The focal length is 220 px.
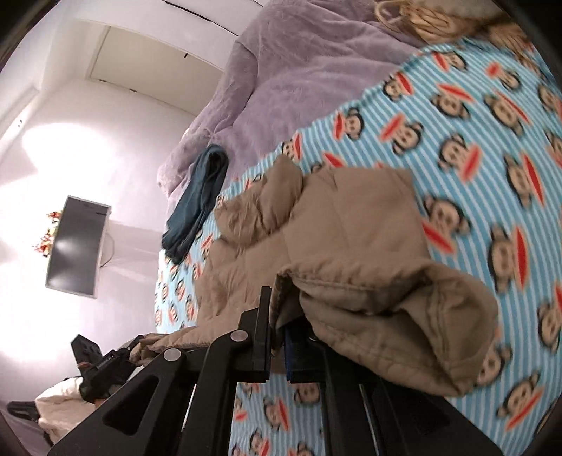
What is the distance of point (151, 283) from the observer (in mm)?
1461

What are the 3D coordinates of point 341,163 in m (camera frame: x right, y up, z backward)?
(0.118, 0.134, -0.352)

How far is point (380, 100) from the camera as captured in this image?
12.09 inches

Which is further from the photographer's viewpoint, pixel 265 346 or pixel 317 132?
pixel 317 132

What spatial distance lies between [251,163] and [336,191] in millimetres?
315

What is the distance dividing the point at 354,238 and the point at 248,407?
408mm

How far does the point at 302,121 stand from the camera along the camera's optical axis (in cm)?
44.8

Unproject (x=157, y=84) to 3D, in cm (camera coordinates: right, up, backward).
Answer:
(-139.9, 183.8, -177.3)

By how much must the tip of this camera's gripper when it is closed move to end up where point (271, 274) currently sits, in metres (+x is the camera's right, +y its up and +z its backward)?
(-0.007, -0.021, -0.218)

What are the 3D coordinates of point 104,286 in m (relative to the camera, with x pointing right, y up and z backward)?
(-1.234, -0.343, -1.175)

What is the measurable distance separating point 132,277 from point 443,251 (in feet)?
5.765

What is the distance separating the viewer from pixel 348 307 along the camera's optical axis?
7.0 centimetres

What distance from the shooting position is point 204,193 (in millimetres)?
667

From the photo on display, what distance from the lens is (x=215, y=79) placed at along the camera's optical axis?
6.193 feet

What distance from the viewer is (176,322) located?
2.243 ft

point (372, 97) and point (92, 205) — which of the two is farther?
point (92, 205)

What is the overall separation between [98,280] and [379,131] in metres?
1.747

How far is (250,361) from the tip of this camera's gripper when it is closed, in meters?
0.063

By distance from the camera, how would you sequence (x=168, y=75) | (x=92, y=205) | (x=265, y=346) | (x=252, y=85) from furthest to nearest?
(x=168, y=75)
(x=92, y=205)
(x=252, y=85)
(x=265, y=346)

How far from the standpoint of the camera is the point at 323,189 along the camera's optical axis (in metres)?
0.333

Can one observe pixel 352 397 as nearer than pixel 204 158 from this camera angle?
Yes

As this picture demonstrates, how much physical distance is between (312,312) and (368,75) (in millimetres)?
490

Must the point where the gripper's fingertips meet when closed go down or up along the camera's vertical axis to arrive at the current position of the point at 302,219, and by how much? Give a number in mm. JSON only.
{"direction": "up", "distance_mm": 67}

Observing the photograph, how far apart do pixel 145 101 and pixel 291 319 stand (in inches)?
115.32

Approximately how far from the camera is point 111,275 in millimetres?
1238

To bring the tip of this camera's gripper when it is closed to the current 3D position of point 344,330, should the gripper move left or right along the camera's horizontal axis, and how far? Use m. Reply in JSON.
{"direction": "right", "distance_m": 0.024}

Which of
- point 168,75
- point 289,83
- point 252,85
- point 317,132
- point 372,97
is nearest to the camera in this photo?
point 372,97
